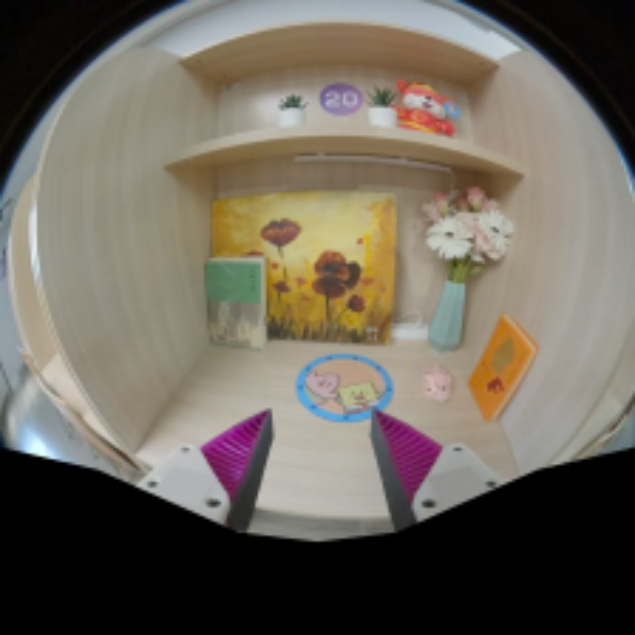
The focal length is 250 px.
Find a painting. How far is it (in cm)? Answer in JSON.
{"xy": [307, 262], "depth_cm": 62.2}
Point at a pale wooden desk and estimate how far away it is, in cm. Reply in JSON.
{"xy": [171, 412], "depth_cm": 44.6}
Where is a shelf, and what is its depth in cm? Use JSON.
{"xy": [341, 137], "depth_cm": 34.2}
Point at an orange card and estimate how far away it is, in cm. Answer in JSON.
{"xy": [503, 364], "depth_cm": 37.9}
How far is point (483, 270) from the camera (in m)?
0.525
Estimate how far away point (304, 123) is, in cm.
38.1
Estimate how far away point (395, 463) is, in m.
0.090
